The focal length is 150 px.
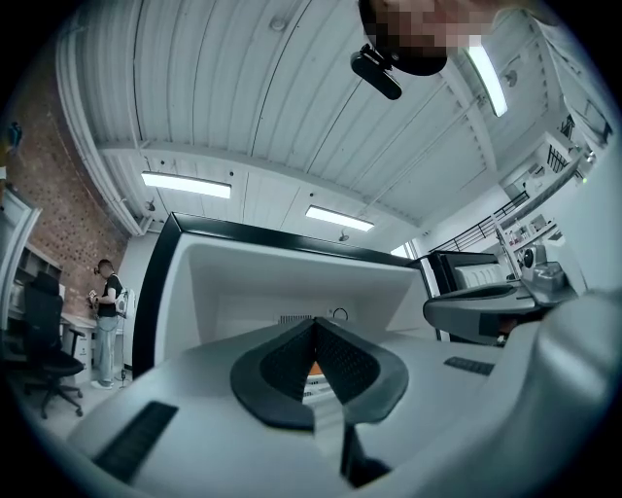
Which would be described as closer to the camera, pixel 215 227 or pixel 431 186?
pixel 215 227

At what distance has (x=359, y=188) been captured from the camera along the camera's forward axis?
6.816ft

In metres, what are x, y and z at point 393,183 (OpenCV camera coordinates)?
(1.232, -0.975, 1.941)

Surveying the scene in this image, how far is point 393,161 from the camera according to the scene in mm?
1669

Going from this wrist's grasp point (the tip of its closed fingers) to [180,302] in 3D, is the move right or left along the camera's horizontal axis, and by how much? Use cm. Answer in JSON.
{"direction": "left", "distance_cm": 12.4}

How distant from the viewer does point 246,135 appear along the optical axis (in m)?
1.285

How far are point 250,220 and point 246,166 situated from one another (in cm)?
128.0

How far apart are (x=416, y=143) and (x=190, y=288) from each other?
93.37 inches

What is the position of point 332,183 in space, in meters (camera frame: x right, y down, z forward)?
(0.304, -0.908, 1.949)

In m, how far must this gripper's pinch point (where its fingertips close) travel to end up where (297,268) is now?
0.079

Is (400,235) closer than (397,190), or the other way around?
(397,190)

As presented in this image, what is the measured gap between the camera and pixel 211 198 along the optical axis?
200.4 cm

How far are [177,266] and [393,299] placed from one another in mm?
357

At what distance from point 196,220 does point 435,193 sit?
3234mm

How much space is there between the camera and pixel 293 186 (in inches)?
78.15

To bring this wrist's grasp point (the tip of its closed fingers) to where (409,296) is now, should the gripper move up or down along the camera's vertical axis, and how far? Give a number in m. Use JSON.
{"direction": "down", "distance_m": 0.045}

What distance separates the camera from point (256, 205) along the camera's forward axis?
2266 mm

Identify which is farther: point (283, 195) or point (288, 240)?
point (283, 195)

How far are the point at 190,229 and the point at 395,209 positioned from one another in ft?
9.904

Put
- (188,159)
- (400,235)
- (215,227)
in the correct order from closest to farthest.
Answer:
(215,227)
(188,159)
(400,235)

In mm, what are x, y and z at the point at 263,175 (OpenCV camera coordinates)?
(-549, -842, 1562)

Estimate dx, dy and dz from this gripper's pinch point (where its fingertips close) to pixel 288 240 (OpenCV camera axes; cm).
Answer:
(-3.3, -6.1, 5.0)

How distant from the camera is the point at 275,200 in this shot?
2.213 meters

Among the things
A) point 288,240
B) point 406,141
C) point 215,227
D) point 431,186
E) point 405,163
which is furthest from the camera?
point 431,186

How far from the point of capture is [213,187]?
1408 mm

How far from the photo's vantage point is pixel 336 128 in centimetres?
131.6

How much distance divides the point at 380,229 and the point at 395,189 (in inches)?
47.03
